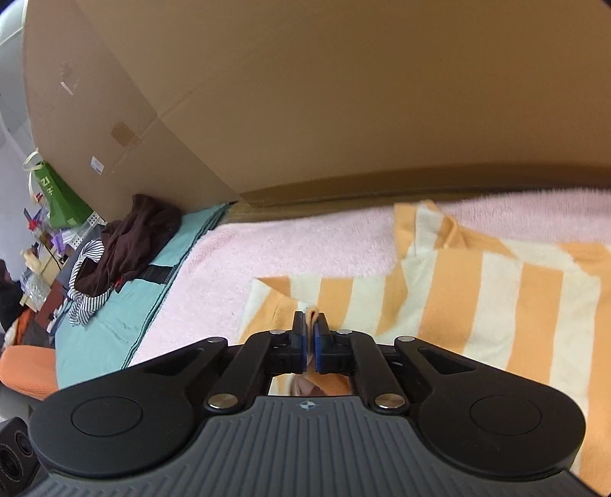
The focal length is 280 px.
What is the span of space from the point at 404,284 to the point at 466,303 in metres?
0.039

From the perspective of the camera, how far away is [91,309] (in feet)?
1.523

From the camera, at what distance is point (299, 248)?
9.71 inches

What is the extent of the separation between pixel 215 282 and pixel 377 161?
19.5cm

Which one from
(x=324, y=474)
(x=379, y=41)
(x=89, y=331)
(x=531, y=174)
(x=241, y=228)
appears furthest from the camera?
(x=89, y=331)

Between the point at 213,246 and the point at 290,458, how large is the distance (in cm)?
30.6

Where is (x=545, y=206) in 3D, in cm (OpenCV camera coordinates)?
(15.6, -2.8, 13.6)

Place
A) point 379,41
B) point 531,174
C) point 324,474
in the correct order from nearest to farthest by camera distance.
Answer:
point 324,474
point 379,41
point 531,174

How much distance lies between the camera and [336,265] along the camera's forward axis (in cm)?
21.3

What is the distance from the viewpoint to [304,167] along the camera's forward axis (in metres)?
0.264

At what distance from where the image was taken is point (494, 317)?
0.113 meters

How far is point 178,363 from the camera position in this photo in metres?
0.071

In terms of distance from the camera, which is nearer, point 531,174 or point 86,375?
point 531,174

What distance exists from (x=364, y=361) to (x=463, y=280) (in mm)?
83

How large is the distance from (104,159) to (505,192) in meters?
0.653

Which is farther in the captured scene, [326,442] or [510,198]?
[510,198]

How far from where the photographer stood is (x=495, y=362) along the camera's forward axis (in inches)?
3.96

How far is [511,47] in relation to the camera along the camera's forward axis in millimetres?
98

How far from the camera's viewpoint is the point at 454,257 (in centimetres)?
13.6

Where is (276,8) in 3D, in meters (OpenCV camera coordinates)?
(-0.020, -0.156, 0.134)

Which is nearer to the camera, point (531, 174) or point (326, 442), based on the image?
point (326, 442)

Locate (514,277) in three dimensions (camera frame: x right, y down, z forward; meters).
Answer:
(0.109, 0.015, 0.120)

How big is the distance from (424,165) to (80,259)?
771 millimetres
